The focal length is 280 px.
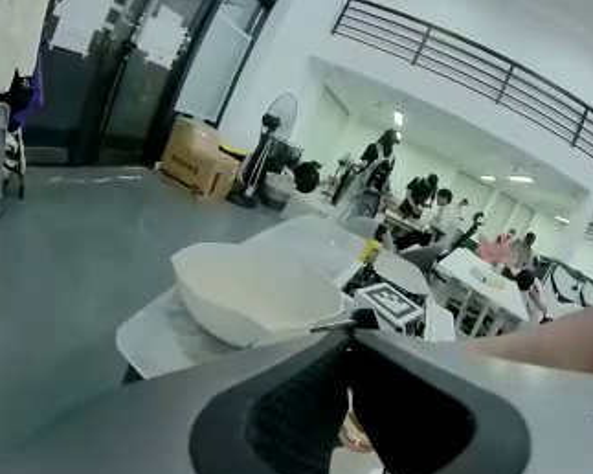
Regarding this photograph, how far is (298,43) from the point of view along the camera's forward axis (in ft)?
11.778

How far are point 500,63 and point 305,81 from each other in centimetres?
330.5

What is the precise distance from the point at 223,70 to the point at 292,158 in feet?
5.083

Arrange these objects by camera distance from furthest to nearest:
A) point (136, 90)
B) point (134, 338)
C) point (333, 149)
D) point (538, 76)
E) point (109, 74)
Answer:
point (333, 149), point (538, 76), point (136, 90), point (109, 74), point (134, 338)

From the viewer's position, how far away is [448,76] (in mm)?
3444

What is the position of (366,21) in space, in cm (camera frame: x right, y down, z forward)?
(106.8, -365.3, 376.7)

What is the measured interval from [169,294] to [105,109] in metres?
2.643

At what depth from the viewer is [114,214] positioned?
6.566 feet

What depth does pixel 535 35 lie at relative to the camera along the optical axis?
2.722 metres

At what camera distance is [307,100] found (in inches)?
190.92

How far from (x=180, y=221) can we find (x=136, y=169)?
3.491 feet

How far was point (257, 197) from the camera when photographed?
3745mm

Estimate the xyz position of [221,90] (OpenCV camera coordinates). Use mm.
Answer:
(-1050, -1895, 3386)

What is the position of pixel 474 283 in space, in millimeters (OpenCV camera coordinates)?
(995, 292, 1379)

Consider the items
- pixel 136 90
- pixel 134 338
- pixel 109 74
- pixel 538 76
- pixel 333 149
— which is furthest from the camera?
pixel 333 149

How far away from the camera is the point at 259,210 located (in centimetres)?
340.6

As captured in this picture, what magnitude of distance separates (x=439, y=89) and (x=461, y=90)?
35.1 centimetres

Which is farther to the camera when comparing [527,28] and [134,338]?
[527,28]

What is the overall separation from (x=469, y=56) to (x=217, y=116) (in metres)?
3.916

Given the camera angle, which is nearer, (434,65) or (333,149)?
(434,65)

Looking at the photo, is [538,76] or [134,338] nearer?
[134,338]

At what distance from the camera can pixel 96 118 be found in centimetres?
219.9

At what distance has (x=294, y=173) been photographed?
413.1 cm
